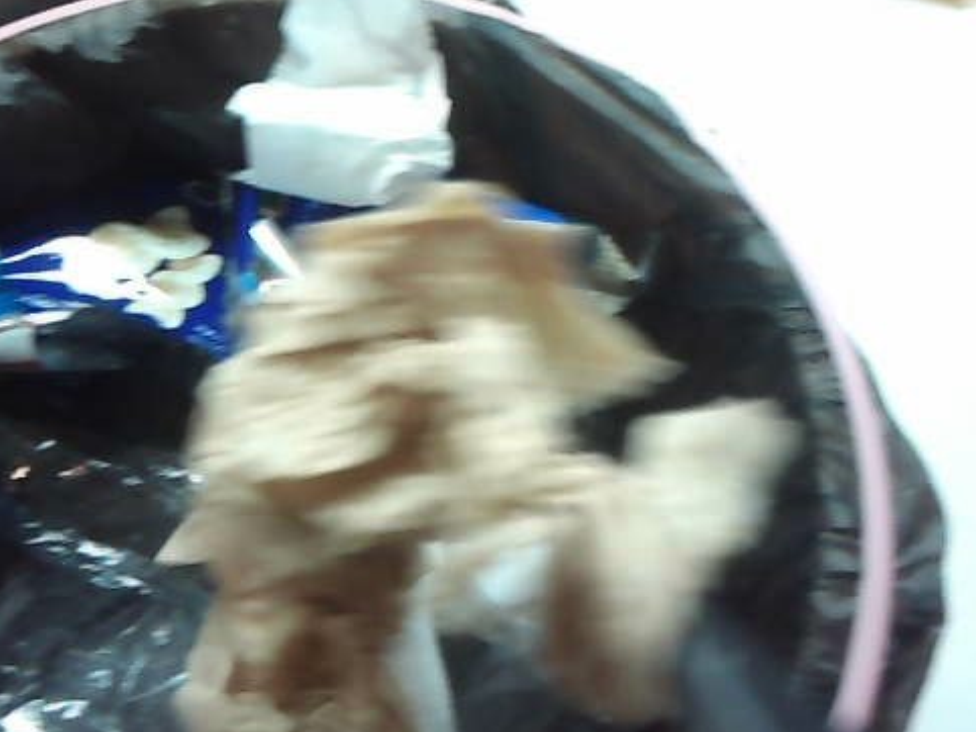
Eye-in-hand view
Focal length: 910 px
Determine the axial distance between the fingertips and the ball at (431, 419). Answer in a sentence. Moving straight along its axis, the tool tip reaches the level of the ball at (431, 419) after 1.7 in.
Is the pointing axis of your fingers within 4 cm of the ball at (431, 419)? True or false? True
